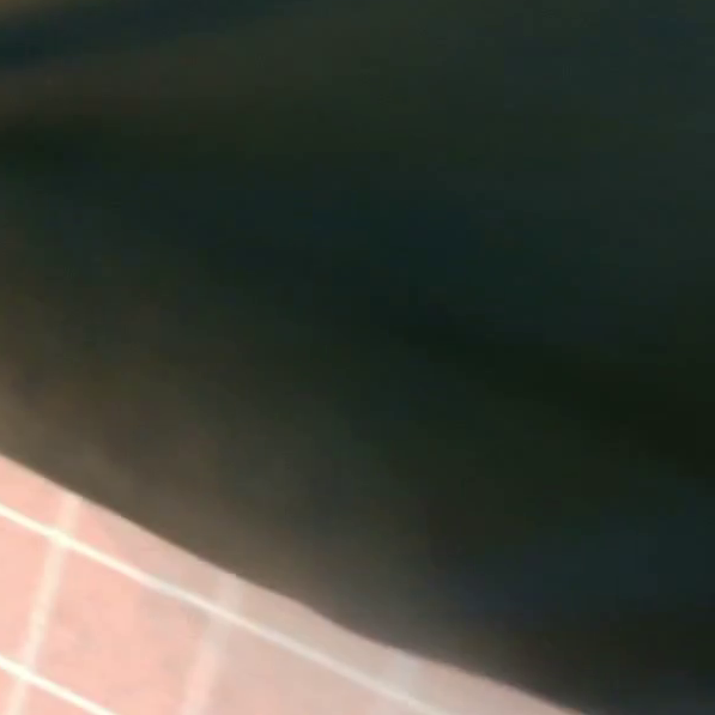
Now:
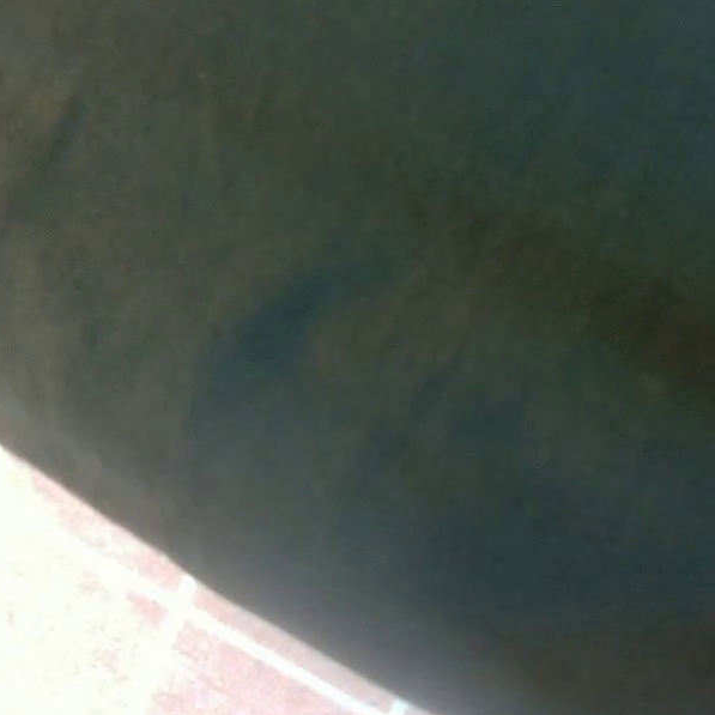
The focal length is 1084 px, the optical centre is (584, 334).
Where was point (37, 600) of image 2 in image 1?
[100, 616]
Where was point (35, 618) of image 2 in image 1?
[99, 632]
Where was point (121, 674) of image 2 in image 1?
[168, 671]
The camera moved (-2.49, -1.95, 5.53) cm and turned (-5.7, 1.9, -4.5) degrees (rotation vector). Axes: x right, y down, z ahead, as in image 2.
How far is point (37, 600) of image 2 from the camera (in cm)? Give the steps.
In image 1: (100, 616)
Lens distortion: small
With the camera's turn undone = (100, 616) rotated by (5.7, -1.9, 4.5) degrees = (49, 467)
Parallax in y = 467 - 600 = -133 px
Pixels from centre = 467 - 334 = 133 px
Depth = (focal length * move down - pixels from centre * move ahead) / parallax = (1084 * (-1.95) - 133 * 5.53) / (-133) = (-2113.8 - 735.49) / (-133) = -2849.29 / (-133) = 21.4 cm
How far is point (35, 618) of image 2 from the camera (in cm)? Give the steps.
In image 1: (99, 632)
Lens distortion: small
With the camera's turn undone = (99, 632) rotated by (5.7, -1.9, 4.5) degrees = (48, 483)
Parallax in y = 483 - 618 = -135 px
Pixels from centre = 483 - 334 = 149 px
Depth = (focal length * move down - pixels from centre * move ahead) / parallax = (1084 * (-1.95) - 149 * 5.53) / (-135) = (-2113.8 - 823.97) / (-135) = -2937.77 / (-135) = 21.8 cm
